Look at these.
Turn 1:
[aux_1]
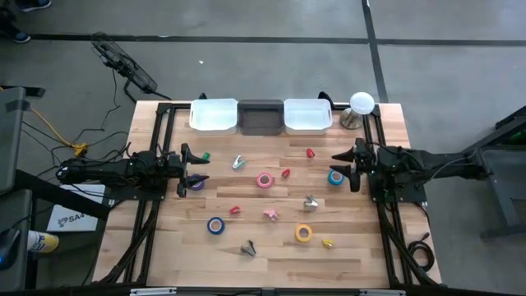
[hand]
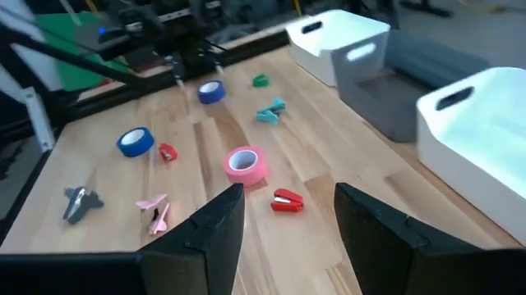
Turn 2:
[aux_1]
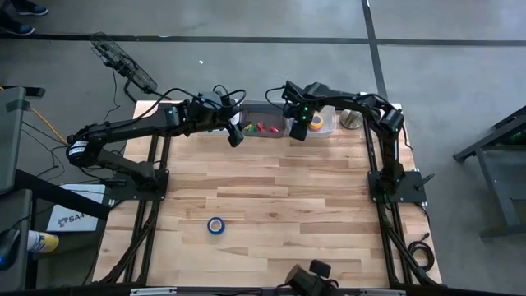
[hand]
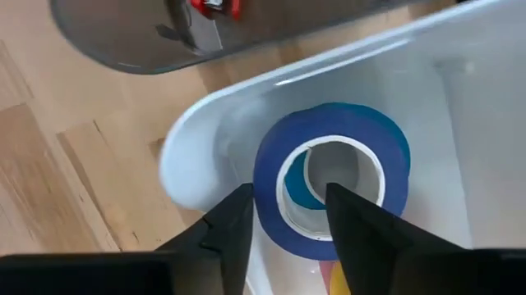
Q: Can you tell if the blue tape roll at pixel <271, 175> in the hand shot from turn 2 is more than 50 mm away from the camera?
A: yes
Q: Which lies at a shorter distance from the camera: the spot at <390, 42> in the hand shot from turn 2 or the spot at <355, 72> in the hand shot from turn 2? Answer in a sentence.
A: Of the spot at <390, 42> in the hand shot from turn 2 and the spot at <355, 72> in the hand shot from turn 2, the lower depth value goes to the spot at <390, 42> in the hand shot from turn 2.
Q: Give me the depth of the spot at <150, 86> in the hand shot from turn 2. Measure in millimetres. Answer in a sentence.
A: The scene depth at the spot at <150, 86> in the hand shot from turn 2 is 142 mm.
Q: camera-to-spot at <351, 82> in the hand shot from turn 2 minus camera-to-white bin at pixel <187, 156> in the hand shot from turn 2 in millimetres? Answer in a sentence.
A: Taking the white bin at pixel <187, 156> in the hand shot from turn 2 as the reference, the spot at <351, 82> in the hand shot from turn 2 is farther away by 57 mm.
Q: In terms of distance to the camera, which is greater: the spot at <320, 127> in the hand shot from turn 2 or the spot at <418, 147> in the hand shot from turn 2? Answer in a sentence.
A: For the spot at <320, 127> in the hand shot from turn 2 versus the spot at <418, 147> in the hand shot from turn 2, the deeper object is the spot at <418, 147> in the hand shot from turn 2.
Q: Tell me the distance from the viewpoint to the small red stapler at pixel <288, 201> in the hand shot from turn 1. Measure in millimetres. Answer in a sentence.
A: Along the camera's viewing axis, the small red stapler at pixel <288, 201> in the hand shot from turn 1 is 326 mm out.
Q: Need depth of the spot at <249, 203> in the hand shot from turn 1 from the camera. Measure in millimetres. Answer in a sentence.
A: Looking through the camera, the spot at <249, 203> in the hand shot from turn 1 is about 354 mm away.
